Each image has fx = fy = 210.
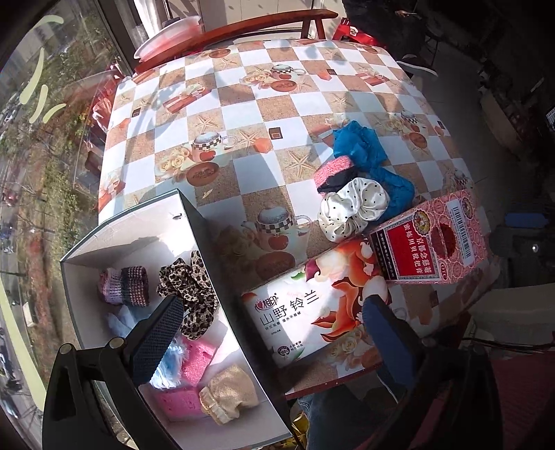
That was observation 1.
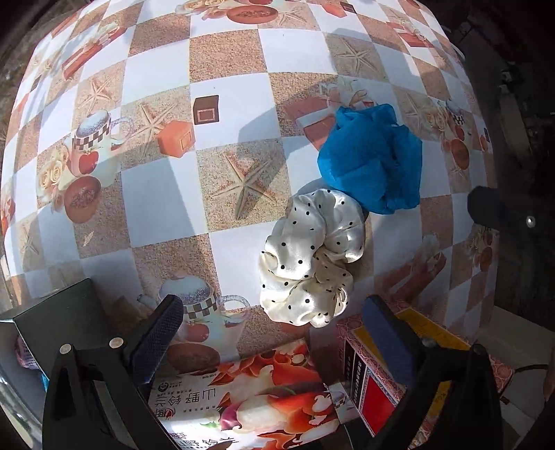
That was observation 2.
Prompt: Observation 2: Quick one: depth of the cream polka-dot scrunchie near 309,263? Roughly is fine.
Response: Approx. 12 centimetres

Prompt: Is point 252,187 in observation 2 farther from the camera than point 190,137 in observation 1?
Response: No

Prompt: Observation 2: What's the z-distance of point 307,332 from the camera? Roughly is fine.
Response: Approx. 17 centimetres

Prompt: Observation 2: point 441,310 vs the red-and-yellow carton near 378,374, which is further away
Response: Point 441,310

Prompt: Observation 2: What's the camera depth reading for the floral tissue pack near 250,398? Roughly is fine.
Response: Approx. 12 centimetres

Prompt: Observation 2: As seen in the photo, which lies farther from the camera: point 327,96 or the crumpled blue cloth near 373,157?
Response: Point 327,96

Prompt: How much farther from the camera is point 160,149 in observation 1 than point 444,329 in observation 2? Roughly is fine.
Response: 20 centimetres

